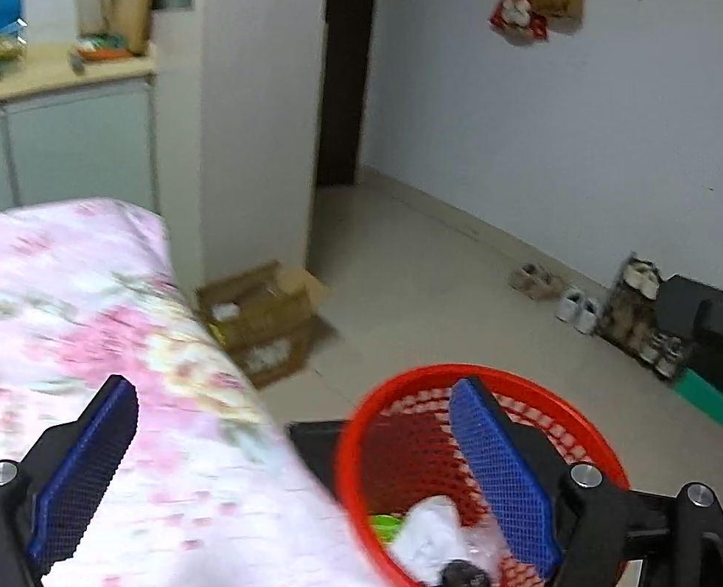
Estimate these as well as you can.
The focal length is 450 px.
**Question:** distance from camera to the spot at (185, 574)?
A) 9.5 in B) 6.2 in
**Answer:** B) 6.2 in

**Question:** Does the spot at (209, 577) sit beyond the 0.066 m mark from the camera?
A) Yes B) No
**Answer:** A) Yes

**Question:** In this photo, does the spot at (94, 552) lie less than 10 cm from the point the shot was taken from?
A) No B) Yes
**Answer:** A) No

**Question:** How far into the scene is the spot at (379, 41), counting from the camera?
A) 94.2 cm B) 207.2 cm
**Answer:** B) 207.2 cm

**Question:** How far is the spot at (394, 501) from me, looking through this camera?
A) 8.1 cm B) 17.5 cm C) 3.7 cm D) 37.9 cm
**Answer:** D) 37.9 cm

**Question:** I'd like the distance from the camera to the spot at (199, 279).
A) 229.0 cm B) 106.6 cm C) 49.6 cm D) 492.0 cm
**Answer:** B) 106.6 cm

